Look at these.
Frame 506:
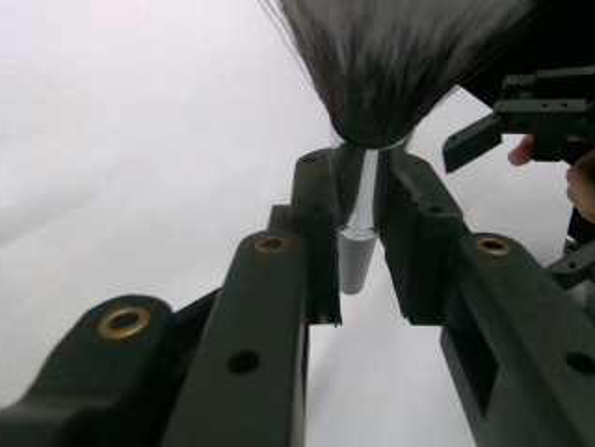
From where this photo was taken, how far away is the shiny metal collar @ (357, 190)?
3.8 inches
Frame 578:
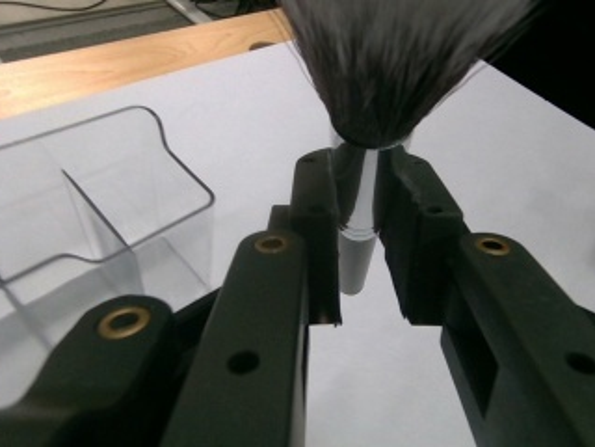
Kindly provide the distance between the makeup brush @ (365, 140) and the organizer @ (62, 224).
7.5 inches
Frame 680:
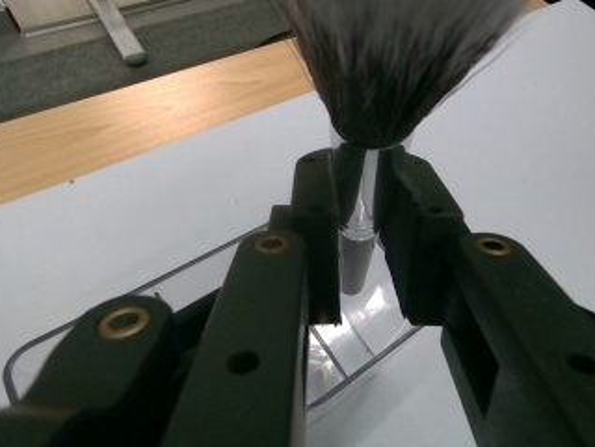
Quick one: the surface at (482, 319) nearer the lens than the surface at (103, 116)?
yes
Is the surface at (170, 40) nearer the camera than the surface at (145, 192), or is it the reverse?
the surface at (145, 192)
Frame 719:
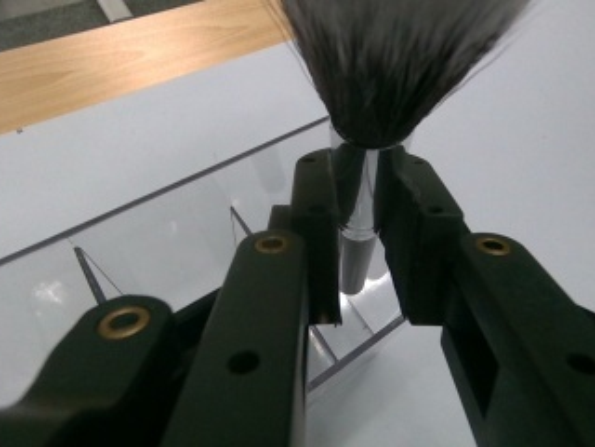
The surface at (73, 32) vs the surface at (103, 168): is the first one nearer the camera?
no
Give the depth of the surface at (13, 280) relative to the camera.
7.8 inches
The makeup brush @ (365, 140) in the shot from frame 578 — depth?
3.3 inches
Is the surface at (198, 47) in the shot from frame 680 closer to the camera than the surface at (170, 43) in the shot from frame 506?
no
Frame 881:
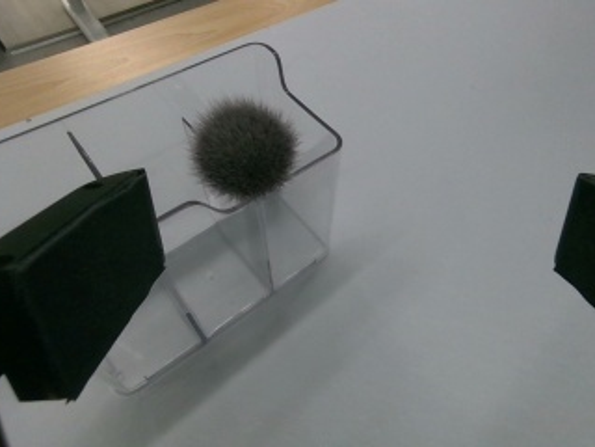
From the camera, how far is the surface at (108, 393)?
7.6 inches
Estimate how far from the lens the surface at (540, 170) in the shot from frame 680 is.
12.3 inches
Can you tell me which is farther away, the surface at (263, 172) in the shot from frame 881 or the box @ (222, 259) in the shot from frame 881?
the box @ (222, 259) in the shot from frame 881
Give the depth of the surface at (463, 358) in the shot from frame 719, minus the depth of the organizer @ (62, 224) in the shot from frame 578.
-5.6 inches
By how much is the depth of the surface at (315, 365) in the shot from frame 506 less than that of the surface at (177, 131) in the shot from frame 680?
5.0 inches
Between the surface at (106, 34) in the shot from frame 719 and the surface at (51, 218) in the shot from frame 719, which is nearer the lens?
the surface at (51, 218) in the shot from frame 719
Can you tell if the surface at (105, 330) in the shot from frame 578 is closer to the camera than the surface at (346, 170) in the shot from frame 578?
yes
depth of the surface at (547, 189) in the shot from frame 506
16.8 inches
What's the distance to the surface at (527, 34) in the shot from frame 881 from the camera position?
14.1 inches
